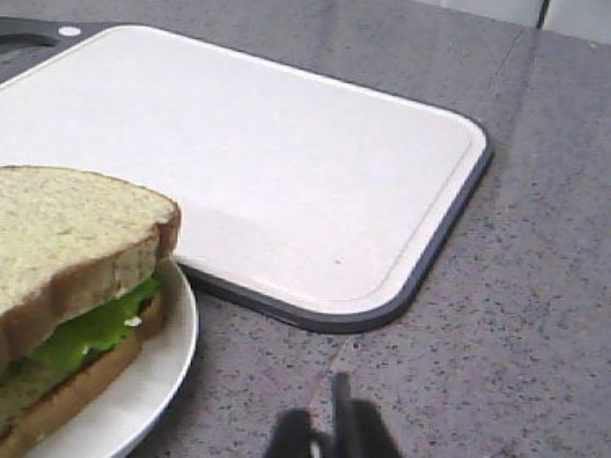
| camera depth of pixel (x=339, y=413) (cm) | 11.0 |
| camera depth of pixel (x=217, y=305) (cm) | 38.5 |
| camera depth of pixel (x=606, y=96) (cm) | 61.2 |
